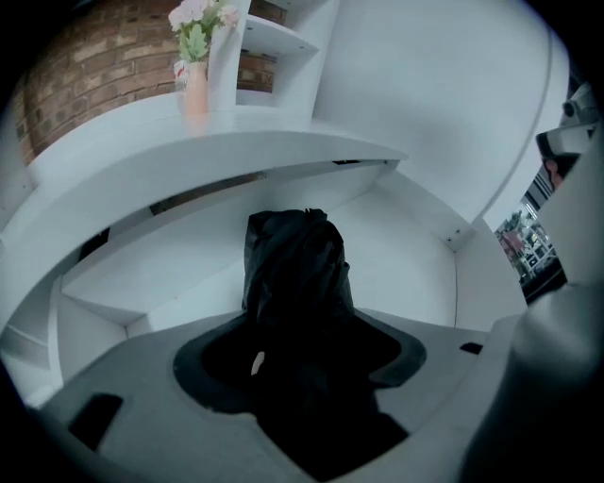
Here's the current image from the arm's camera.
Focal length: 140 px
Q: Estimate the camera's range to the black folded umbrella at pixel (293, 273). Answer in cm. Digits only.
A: 9.2
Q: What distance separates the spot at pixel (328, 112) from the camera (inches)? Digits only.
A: 23.8
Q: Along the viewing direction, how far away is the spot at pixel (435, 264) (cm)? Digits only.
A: 22.8
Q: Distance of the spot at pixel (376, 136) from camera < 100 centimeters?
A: yep
